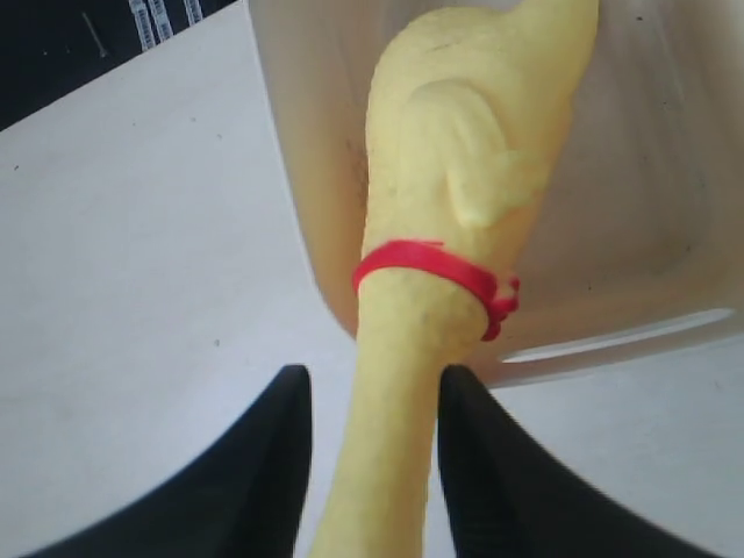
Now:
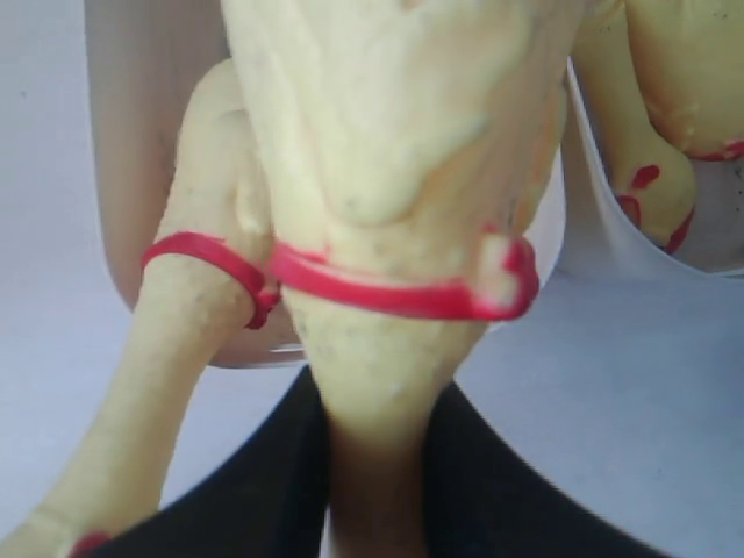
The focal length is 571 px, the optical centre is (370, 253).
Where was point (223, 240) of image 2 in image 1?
[441, 242]
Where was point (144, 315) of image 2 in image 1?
[369, 346]
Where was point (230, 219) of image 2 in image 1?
[445, 215]
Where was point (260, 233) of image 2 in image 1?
[483, 225]
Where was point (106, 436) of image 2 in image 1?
[353, 497]
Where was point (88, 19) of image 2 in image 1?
[257, 28]
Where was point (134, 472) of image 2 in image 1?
[392, 541]
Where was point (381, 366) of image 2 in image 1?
moved
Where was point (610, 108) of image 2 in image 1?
out of view
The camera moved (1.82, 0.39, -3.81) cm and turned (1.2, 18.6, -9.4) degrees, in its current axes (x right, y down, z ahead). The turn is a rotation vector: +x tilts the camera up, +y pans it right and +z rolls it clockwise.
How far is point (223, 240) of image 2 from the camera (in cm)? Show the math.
Match in image 1: (441, 242)
Lens distortion: small
With the camera's turn undone = (441, 242) rotated by (-1.2, -18.6, 9.4) degrees = (254, 250)
Parallax in x = 254 - 223 = 31 px
Pixels from centre = 254 - 370 = -116 px
Depth = (focal length · move right - pixels from centre · move ahead) / parallax = (571 · 1.82 - (-116) · (-3.81)) / 31 = (1039.22 - 441.96) / 31 = 597.26 / 31 = 19.3 cm
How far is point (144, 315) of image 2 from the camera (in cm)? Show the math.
Match in image 1: (369, 346)
Lens distortion: small
With the camera's turn undone = (369, 346) rotated by (-1.2, -18.6, 9.4) degrees = (159, 347)
Parallax in y = 347 - 315 = 32 px
Pixels from centre = 347 - 253 = 94 px
Depth = (focal length · move down - pixels from centre · move ahead) / parallax = (571 · 0.39 - 94 · (-3.81)) / 32 = (222.69 - (-358.14)) / 32 = 580.83 / 32 = 18.2 cm
